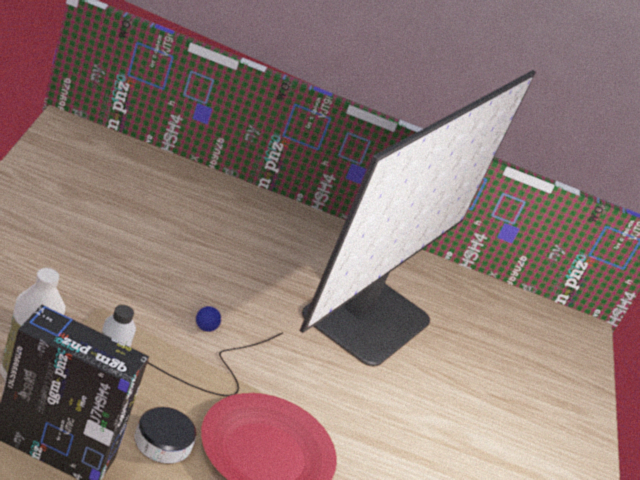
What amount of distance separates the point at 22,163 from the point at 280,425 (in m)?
0.719

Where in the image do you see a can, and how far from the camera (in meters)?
(165, 434), 1.679 meters

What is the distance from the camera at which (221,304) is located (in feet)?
6.586

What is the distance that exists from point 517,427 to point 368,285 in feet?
1.159

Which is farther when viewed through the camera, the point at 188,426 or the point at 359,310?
the point at 359,310

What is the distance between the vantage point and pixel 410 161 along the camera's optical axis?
1.773 m

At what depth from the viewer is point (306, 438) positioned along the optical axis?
180.2 cm

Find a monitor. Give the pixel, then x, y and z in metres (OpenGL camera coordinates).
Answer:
(404, 222), at (0.139, 0.029, -1.936)

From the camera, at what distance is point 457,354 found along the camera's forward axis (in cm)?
211.2

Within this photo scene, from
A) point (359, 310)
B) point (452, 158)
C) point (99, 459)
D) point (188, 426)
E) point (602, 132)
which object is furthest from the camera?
point (602, 132)

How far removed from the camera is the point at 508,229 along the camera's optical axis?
228.4 centimetres

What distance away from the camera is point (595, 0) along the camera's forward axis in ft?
13.936

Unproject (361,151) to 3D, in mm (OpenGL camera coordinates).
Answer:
(79, 169, -2250)

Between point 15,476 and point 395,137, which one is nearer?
point 15,476

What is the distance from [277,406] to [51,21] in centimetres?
297.9

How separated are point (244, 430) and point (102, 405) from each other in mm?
313

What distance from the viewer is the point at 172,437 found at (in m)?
1.679

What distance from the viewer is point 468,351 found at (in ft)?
6.988

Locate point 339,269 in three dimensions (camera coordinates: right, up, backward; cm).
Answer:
(3.0, -4.5, -179.5)
